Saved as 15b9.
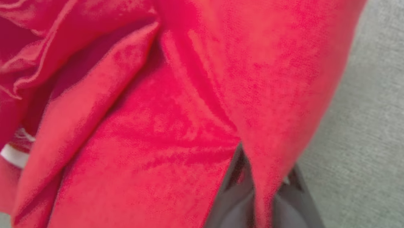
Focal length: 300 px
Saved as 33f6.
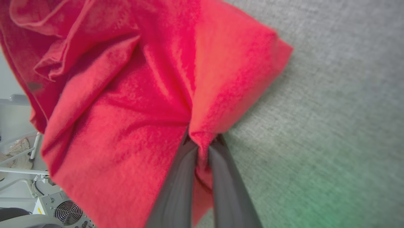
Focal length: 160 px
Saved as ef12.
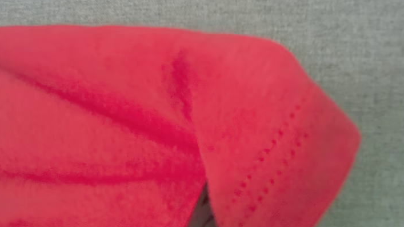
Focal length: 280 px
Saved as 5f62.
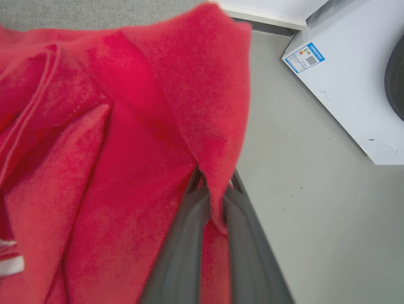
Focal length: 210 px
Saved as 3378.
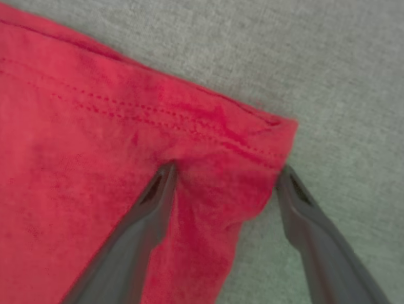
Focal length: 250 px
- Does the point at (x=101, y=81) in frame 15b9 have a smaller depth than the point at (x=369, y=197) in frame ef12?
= no
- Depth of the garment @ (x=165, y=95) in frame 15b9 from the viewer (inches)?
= 5.7
